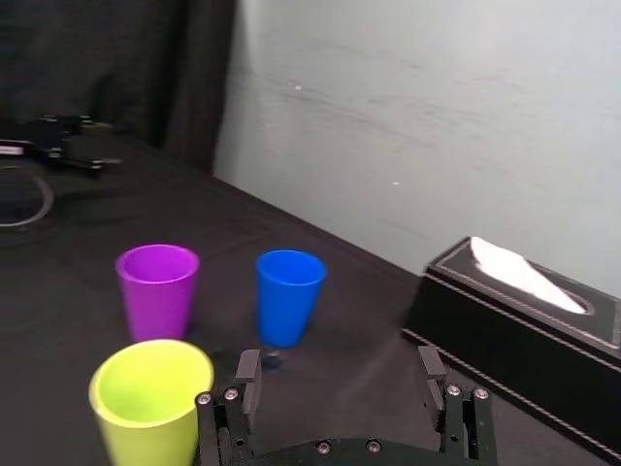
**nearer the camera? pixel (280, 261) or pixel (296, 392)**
Pixel (296, 392) is in front.

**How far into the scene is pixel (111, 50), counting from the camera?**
81.2 centimetres.

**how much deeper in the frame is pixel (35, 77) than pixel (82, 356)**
Roughly 44.5 centimetres.

